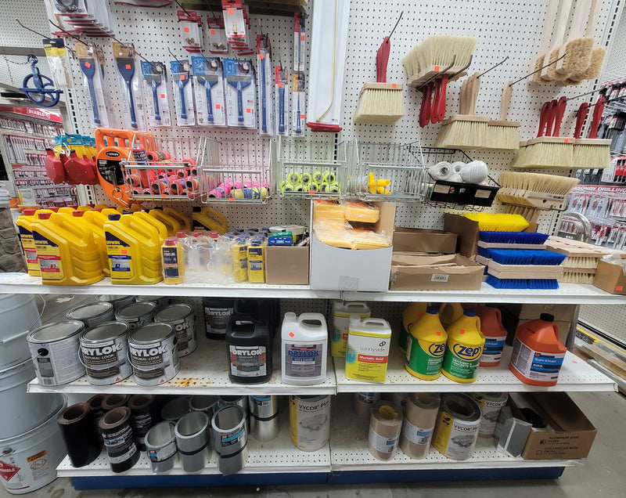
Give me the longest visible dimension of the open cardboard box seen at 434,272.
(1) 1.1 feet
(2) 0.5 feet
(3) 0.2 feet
1
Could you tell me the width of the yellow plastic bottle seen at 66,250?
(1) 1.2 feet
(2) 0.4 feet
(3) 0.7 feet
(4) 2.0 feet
3
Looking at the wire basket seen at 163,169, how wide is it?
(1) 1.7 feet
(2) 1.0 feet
2
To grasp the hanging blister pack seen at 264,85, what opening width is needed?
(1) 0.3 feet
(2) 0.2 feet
2
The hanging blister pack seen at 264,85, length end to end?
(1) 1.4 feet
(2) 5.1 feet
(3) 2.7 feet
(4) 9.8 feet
1
